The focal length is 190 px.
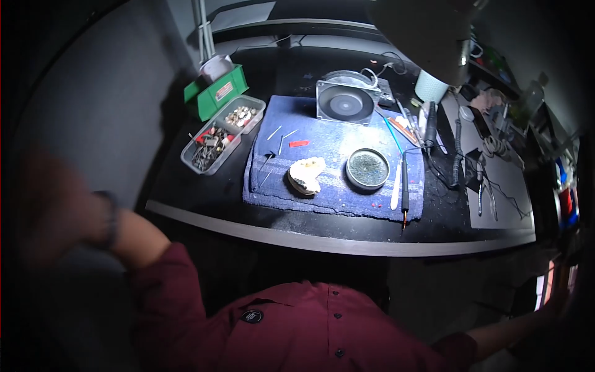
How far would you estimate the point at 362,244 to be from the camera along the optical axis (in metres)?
0.303

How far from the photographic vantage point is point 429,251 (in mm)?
283

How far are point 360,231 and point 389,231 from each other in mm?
54

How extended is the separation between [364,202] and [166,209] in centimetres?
42.4

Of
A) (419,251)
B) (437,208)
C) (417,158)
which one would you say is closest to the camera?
(419,251)

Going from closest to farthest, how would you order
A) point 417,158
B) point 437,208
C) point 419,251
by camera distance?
1. point 419,251
2. point 437,208
3. point 417,158

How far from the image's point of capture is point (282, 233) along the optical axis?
32.1 centimetres

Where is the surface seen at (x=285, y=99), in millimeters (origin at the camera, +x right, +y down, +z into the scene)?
(-39, -202, 450)

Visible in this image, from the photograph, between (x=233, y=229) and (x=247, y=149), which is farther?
(x=247, y=149)

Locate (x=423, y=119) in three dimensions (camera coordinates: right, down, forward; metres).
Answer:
(0.322, -0.159, 0.409)

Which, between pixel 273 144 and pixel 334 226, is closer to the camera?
pixel 334 226

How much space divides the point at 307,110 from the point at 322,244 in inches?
11.89

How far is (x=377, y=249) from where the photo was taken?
0.974 ft

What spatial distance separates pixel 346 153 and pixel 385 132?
11.4cm

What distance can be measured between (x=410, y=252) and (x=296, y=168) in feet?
0.869

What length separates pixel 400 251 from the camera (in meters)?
0.290

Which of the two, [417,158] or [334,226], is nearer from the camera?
[334,226]

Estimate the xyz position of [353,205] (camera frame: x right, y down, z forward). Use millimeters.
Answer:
(94, 46, 331)

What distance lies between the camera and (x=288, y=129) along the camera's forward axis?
1.356 feet

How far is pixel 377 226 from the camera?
0.315 metres

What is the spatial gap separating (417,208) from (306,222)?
0.214 metres

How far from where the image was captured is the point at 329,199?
34.0cm

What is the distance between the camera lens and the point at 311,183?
0.335 m
